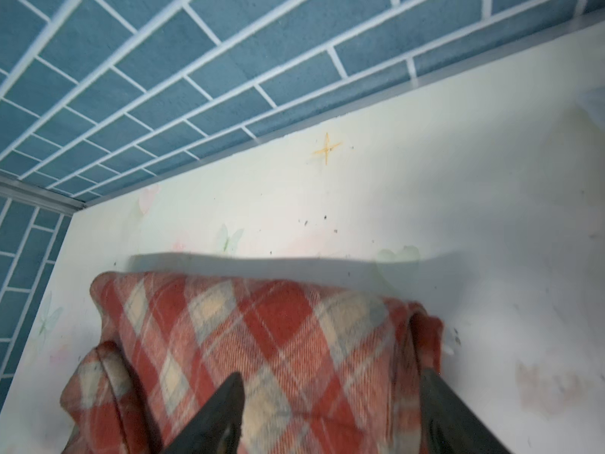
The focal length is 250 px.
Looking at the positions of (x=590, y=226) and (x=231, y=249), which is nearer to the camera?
(x=590, y=226)

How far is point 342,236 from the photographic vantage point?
0.729 ft

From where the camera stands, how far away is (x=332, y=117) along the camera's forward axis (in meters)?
0.28

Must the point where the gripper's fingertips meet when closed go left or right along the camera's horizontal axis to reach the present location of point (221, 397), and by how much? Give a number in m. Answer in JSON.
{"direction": "left", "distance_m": 0.033}

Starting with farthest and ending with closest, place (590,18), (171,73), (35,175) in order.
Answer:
(35,175)
(171,73)
(590,18)

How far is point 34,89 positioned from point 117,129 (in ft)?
0.26

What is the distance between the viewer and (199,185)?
0.38 m

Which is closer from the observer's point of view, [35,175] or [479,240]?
[479,240]

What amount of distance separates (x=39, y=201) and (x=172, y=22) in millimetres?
592

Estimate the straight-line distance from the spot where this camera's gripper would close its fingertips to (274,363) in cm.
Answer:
8.2

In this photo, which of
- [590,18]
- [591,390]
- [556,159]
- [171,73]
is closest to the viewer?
[591,390]

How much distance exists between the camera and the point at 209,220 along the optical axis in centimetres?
33.8

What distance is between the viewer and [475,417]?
65 mm

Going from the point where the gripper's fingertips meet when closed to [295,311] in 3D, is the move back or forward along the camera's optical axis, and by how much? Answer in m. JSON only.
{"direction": "forward", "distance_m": 0.078}

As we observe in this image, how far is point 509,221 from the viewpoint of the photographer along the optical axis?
15.5cm

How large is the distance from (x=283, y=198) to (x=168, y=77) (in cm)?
17.6

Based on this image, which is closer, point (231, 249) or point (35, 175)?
point (231, 249)

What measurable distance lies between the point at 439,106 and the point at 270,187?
182mm

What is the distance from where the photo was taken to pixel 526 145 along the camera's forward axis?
16.4 cm

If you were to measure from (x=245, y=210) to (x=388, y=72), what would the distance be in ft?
0.67

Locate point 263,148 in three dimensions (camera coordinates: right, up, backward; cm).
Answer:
(-4.5, 8.9, -32.2)

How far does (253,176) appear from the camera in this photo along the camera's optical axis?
316mm

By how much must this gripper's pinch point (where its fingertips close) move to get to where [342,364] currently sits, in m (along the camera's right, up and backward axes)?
(0.014, -0.017, -0.045)

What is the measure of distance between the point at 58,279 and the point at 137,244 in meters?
0.27

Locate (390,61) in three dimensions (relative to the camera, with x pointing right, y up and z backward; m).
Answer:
(0.086, 0.149, -0.243)

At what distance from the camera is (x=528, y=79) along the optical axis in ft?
0.58

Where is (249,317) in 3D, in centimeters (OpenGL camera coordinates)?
(-3.7, -6.3, -19.0)
